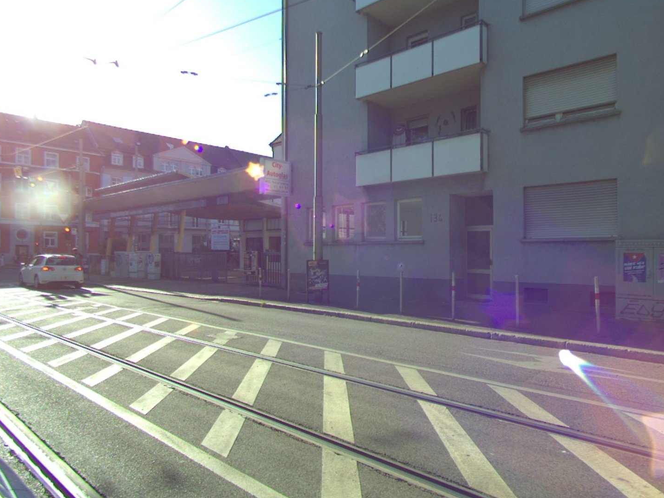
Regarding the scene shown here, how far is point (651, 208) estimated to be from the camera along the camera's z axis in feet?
31.0

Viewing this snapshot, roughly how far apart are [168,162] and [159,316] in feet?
224

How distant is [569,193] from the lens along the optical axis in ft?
35.4

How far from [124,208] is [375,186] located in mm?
22116

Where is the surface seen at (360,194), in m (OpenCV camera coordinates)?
(0.99, -1.77, 15.44)

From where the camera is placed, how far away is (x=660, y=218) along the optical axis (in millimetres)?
9353

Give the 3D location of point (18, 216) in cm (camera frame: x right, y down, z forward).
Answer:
(-3929, -401, 6110)

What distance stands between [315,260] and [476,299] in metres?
6.23

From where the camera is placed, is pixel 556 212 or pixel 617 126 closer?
pixel 617 126

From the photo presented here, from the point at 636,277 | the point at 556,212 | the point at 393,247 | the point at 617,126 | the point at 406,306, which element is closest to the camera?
the point at 636,277

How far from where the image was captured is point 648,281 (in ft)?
29.7

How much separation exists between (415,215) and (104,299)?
12640 millimetres

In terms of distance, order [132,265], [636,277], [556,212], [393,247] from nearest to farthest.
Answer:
[636,277], [556,212], [393,247], [132,265]

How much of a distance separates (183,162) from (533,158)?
71691 mm

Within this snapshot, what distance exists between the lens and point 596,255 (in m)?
10.3

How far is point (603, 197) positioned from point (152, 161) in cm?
7175

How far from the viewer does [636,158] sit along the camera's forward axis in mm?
9653

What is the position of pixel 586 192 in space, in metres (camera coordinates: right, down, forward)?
(6.03, -1.30, 10.51)

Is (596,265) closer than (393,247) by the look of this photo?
Yes

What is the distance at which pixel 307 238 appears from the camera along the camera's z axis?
57.3 ft

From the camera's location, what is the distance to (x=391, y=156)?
13977mm

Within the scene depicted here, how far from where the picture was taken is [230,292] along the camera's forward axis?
18.2m

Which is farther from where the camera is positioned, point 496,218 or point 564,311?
point 496,218
